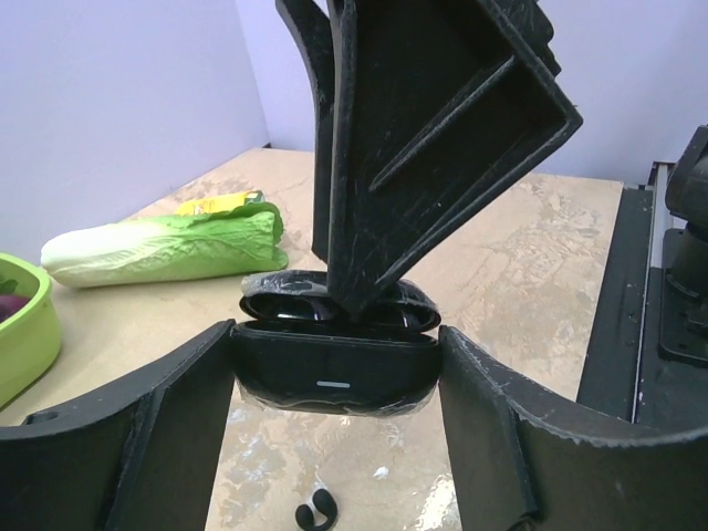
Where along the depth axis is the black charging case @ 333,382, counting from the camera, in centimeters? roughly 12.8 centimeters
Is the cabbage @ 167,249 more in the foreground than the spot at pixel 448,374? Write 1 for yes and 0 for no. 0
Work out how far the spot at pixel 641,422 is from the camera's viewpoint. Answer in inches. roughly 12.0 inches
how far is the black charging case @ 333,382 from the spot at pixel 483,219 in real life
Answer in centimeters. roughly 47.3 centimeters
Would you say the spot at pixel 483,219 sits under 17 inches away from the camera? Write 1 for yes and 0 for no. 0
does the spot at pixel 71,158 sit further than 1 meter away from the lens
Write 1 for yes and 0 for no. 0
